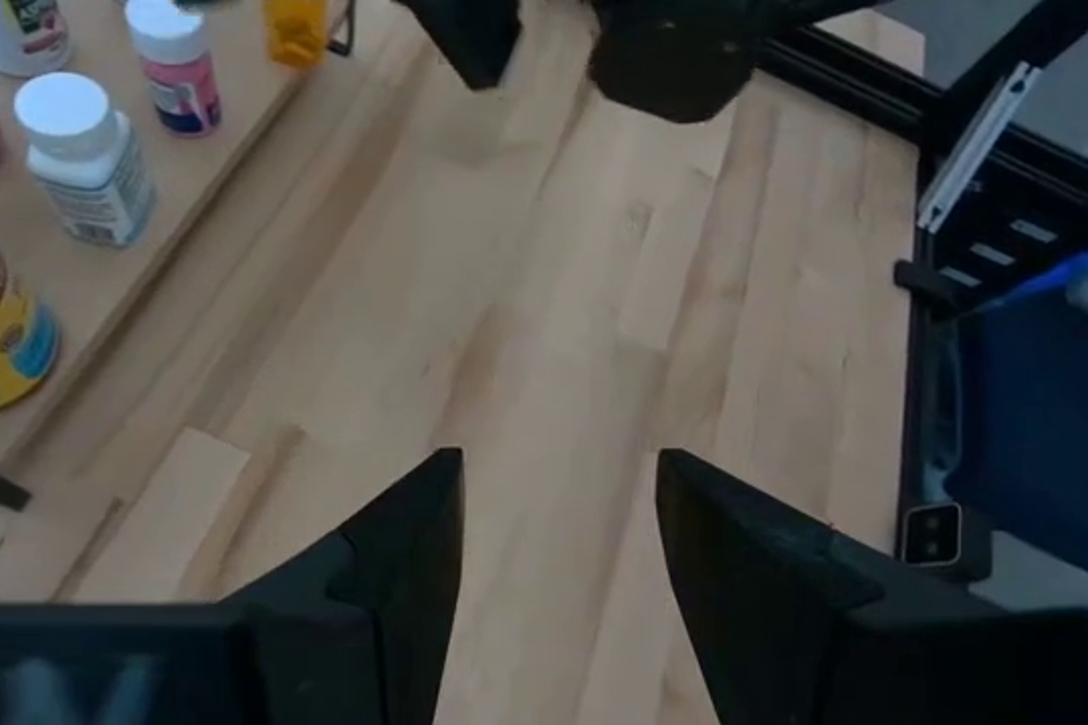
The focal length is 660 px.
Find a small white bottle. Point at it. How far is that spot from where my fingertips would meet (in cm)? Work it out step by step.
Where the fingertips would meet: at (567, 483), depth ≈ 11.0 cm
Small white bottle: at (83, 152), depth ≈ 31.1 cm
Forward = object depth − fingertip depth = 31.1 − 11.0 = 20.1 cm
Right of the fingertips ≈ -21.4 cm
Down from the fingertips ≈ -12.3 cm
Total distance = √(forward² + right² + down²) = √(20.1² + (-21.4)² + (-12.3)²) = 31.8 cm
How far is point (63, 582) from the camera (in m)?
0.337
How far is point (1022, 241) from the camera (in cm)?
71.8
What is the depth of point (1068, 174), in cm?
68.7
